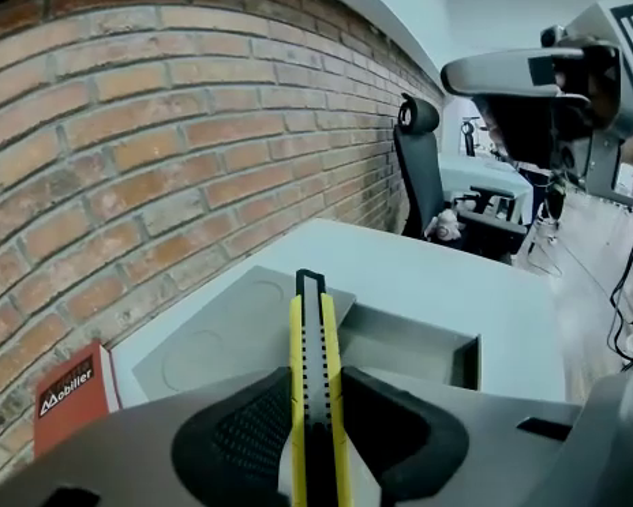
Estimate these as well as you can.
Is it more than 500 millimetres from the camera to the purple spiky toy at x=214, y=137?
Not in frame
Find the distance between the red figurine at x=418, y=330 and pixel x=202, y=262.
Can't see any red figurine
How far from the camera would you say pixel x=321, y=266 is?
394 millimetres
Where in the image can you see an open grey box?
x=427, y=334
